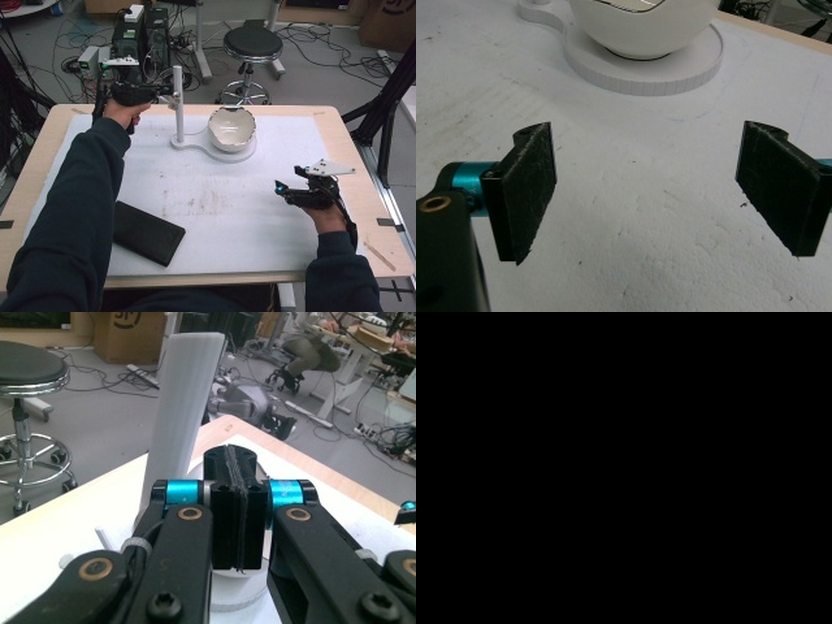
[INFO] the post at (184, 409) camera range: 0.11 meters.
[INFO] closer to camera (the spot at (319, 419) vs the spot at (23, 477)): The spot at (23, 477).
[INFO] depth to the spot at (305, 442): 2.29 meters.
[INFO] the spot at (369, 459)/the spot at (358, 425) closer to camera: The spot at (369, 459).
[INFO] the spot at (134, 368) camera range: 2.36 meters.
